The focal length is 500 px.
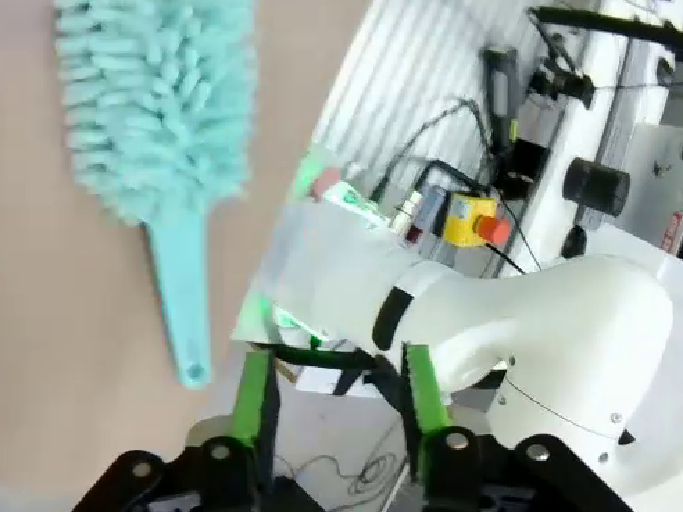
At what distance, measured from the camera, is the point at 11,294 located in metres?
0.246

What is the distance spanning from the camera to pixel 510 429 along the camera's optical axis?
0.354 meters

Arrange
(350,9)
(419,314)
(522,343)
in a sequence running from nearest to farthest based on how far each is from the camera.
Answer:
1. (350,9)
2. (522,343)
3. (419,314)

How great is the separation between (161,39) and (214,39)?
0.031 meters

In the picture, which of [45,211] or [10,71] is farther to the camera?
[45,211]

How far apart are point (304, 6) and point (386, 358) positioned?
298 millimetres

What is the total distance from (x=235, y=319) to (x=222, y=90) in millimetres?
176

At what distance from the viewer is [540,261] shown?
32.33 inches

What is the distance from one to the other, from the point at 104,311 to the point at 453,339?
10.38 inches

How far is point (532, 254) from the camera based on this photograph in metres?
0.785

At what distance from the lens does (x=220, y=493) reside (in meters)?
0.089

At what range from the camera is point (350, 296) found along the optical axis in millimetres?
470

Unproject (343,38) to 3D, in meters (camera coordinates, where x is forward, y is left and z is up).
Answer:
(0.342, -0.002, 0.158)

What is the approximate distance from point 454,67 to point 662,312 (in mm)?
457

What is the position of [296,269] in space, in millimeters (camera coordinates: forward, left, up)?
(517, 46, -14)

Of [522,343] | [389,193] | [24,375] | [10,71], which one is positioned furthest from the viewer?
[389,193]

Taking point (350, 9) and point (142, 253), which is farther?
point (350, 9)

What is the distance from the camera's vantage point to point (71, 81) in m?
0.228

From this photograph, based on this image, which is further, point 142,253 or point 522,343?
point 522,343

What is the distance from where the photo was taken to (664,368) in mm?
646

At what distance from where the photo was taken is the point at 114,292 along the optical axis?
0.966 feet

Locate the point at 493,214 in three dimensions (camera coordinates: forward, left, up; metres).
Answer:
(0.755, -0.235, 0.064)

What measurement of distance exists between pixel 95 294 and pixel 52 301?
0.029 metres
